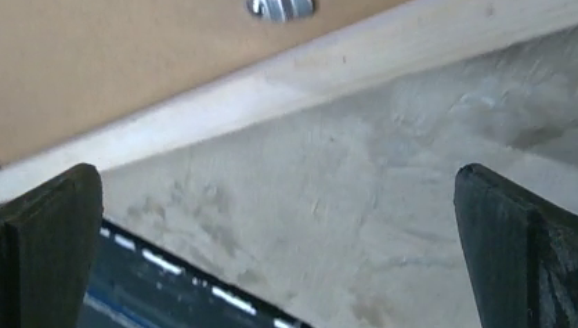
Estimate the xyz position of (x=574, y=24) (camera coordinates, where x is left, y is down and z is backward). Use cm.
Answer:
(-6.3, -3.1, -13.1)

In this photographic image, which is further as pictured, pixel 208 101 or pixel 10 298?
pixel 208 101

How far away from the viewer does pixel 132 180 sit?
0.267 meters

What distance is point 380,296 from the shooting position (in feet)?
0.723

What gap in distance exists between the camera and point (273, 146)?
0.205 metres

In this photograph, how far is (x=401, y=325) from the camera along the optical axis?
0.224 meters

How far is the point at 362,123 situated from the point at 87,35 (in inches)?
4.34

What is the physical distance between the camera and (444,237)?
0.188 metres

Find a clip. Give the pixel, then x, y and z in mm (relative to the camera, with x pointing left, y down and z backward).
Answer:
[280,2], at (3, -46, -166)

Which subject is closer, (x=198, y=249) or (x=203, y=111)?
(x=203, y=111)

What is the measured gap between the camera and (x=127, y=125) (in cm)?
23.4

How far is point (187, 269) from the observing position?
28.4 cm

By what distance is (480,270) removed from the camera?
136mm

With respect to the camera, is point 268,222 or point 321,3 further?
point 268,222

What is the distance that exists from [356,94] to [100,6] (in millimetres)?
98

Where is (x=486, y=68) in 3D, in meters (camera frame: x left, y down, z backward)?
(-0.049, -0.024, -0.148)

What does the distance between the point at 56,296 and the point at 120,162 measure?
0.453 feet
